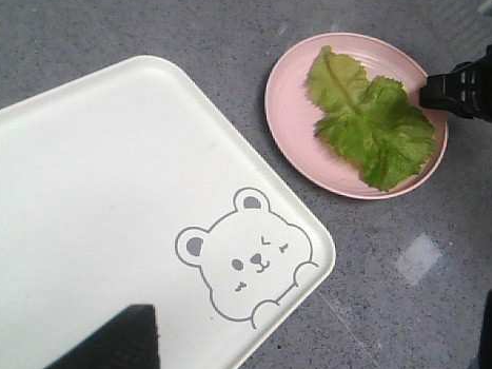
Operator: Within 3 centimetres, is the end effector aimed at the pink plate near x=293, y=116? Return a boolean.
Robot: False
Operator: how far forward must the claw go to be level with the pink plate near x=293, y=116
No need to be exact.
Robot: About 44 centimetres, forward only.
